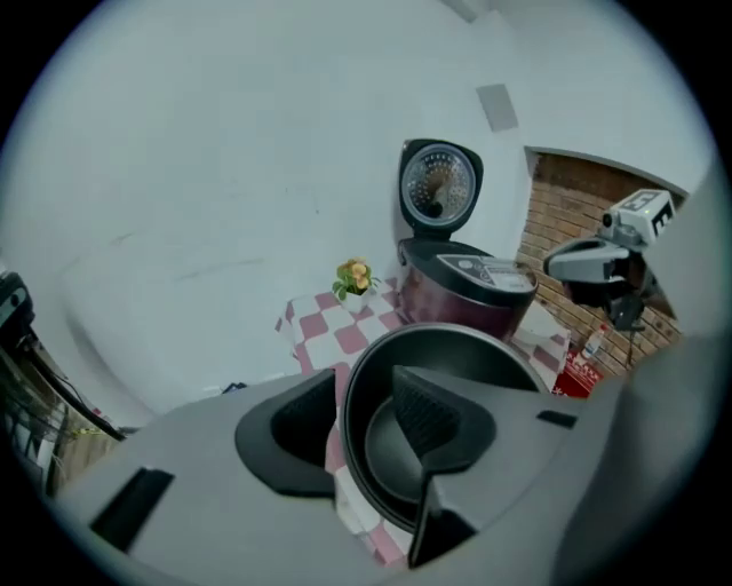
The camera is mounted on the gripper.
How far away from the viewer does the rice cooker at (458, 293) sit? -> 24.1 cm
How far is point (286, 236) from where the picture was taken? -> 42.7 cm
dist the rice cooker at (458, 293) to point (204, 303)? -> 61.6 cm
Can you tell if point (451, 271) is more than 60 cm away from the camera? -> no
